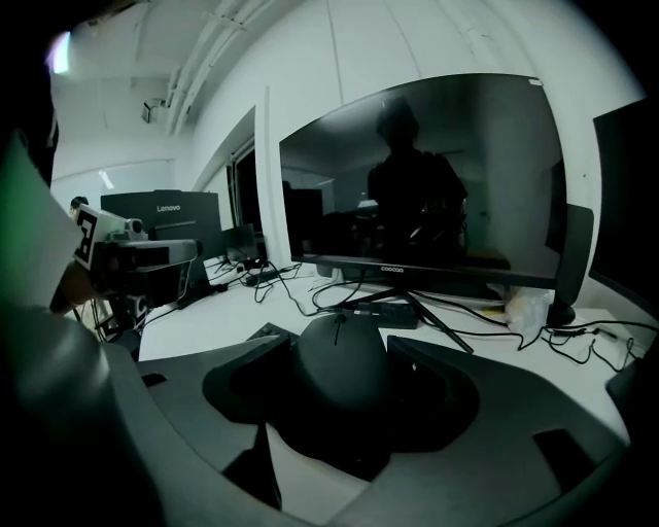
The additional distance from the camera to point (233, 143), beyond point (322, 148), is 703 mm.
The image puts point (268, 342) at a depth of 76 mm.
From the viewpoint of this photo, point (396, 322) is 277 mm away.
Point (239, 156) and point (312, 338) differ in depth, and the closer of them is point (312, 338).
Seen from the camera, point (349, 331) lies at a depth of 95 mm.
